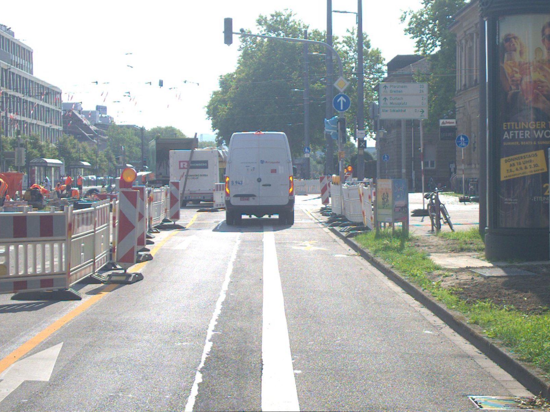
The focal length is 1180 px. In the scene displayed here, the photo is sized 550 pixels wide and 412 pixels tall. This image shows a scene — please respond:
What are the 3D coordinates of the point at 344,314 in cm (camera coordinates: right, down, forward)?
(75, 117, 1281)

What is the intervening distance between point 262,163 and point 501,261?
1486 cm

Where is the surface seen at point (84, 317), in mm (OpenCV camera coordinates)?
(-1987, 1151, 12268)

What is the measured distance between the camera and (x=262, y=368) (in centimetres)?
938

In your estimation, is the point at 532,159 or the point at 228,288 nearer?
the point at 228,288

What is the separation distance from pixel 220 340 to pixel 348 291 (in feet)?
15.3

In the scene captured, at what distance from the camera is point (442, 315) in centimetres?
1298

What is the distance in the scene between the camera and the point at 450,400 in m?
8.08

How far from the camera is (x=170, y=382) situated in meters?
8.61

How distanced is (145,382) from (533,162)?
11.7 meters

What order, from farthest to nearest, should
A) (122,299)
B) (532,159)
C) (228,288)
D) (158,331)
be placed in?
(532,159) > (228,288) > (122,299) > (158,331)

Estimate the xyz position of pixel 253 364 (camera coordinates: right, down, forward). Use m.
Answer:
(-0.17, 1.27, 9.50)

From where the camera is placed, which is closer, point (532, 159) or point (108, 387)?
point (108, 387)

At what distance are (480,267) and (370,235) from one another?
804 cm

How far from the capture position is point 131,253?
16.6 metres

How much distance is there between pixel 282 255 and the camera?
21166 millimetres

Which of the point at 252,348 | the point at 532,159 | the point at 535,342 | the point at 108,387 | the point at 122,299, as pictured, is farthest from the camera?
the point at 532,159

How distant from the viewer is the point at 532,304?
12.6 m

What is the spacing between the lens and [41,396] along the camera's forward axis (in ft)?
25.6

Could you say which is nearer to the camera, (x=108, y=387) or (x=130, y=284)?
(x=108, y=387)

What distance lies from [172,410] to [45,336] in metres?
3.39

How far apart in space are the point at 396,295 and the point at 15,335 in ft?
18.4

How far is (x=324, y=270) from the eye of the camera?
59.7 feet
